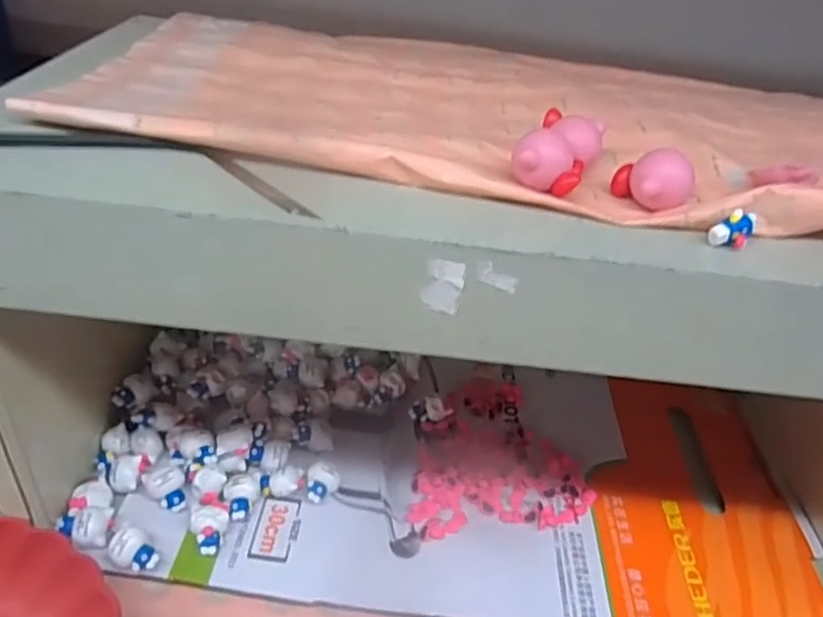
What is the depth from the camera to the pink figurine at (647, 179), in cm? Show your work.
Opposite edges: (611, 181), (695, 180)
Physical size across the view ~ 4.1 cm
Apparent size = sqrt((695 - 611)**2 + (181 - 180)**2) = 84 px
Focal length ~ 630 px
Distance from the camera = focal length * physical size / apparent size = 630 * 4.1 / 84 = 30.8 cm
